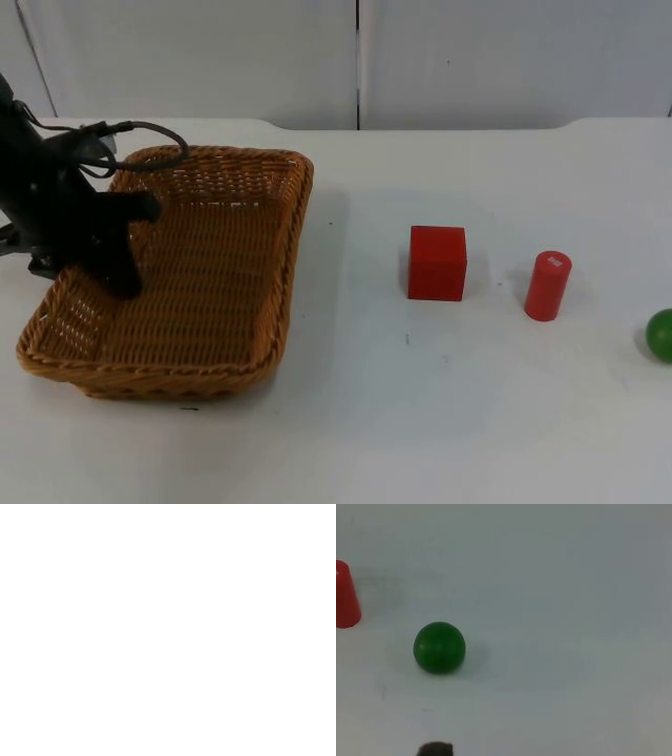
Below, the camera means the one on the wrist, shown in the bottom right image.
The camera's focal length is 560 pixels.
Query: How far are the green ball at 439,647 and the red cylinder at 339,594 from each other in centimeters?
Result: 10.0
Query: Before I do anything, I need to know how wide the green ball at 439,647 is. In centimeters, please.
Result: 4.3
